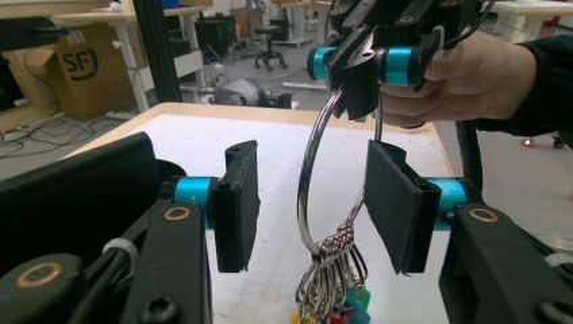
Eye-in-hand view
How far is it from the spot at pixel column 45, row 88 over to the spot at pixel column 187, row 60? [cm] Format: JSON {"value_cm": 104.2}
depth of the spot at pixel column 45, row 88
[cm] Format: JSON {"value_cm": 214.8}
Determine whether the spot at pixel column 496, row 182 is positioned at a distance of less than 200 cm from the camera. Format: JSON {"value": true}
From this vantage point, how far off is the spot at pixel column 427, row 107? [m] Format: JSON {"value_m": 0.207}
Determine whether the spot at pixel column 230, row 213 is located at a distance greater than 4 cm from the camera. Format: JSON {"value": true}
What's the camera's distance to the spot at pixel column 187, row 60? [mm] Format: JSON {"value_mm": 2341}
